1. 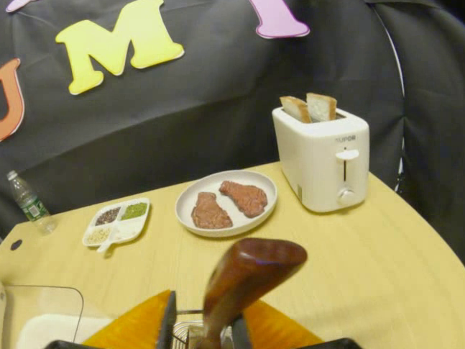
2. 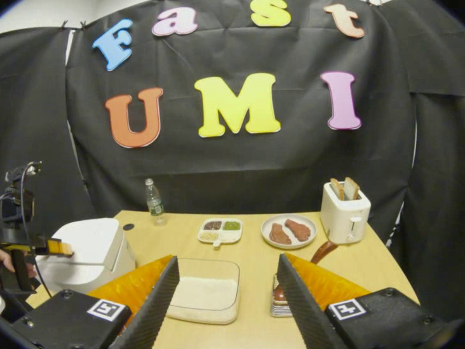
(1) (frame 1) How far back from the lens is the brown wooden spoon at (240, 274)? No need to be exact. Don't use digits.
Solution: Seven centimetres.
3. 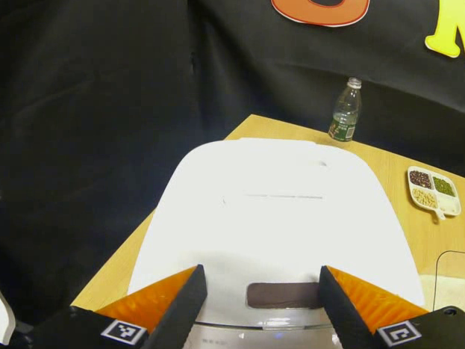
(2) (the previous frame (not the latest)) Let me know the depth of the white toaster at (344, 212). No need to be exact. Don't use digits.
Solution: Fifty-three centimetres.
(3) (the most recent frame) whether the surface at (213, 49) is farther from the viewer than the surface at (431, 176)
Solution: Yep.
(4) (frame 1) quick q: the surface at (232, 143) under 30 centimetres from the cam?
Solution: Nope.
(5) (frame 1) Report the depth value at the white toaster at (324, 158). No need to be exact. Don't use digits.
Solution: Thirty-two centimetres.
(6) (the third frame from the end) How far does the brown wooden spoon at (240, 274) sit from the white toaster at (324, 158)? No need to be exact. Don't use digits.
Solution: Twenty-nine centimetres.
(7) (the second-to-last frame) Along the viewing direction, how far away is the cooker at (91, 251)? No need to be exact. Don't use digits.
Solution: Thirty-seven centimetres.
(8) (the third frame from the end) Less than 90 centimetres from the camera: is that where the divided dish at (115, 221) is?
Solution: Yep.
